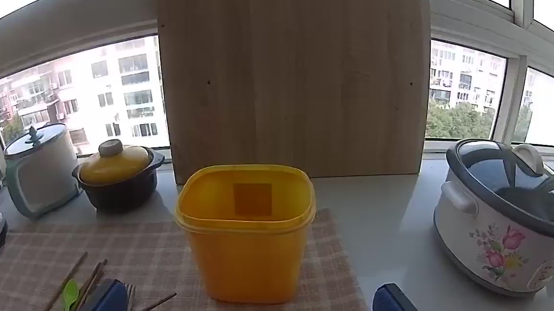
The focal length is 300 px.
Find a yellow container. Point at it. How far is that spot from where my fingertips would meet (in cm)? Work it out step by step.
Where the fingertips would meet: at (250, 276), depth ≈ 12.9 cm
Yellow container: at (263, 224), depth ≈ 26.9 cm
Ahead = object depth − fingertip depth = 26.9 − 12.9 = 14.0 cm
Right of the fingertips ≈ 1.2 cm
Down from the fingertips ≈ -0.9 cm
Straight-line distance = √(ahead² + right² + down²) = √(14.0² + 1.2² + (-0.9)²) = 14.1 cm
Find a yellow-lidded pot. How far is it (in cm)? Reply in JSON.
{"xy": [115, 163], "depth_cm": 50.6}
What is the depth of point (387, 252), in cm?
41.6
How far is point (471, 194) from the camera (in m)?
0.299
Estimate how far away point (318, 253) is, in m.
0.423
